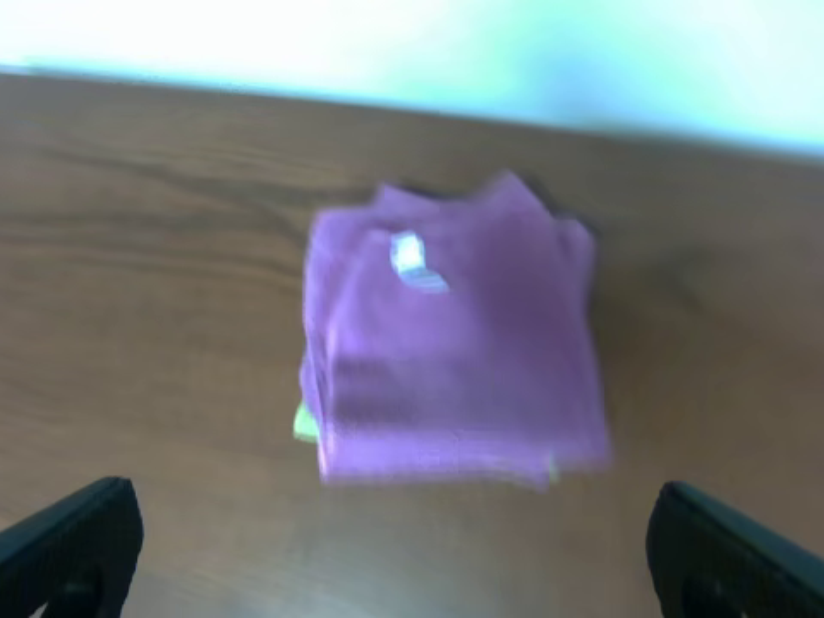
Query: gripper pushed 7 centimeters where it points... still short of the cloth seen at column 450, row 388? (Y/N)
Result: Y
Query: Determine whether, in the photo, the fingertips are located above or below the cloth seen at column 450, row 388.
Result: The fingertips appear below the cloth seen at column 450, row 388 in the photo.
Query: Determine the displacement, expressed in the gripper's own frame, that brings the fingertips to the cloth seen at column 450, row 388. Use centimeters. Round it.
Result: You'd move 3 centimeters right, 9 centimeters down and 17 centimeters forward.
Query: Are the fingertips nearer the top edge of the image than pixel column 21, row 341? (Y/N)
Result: N.
